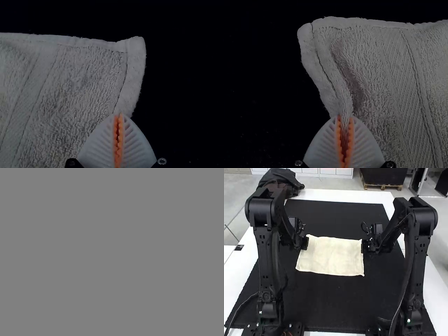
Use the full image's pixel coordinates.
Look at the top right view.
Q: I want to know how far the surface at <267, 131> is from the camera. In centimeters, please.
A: Close to 11.2cm.
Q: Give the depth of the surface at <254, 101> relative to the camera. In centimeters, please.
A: 11.8cm or so.
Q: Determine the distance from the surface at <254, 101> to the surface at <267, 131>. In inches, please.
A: Best guess: 0.9in.
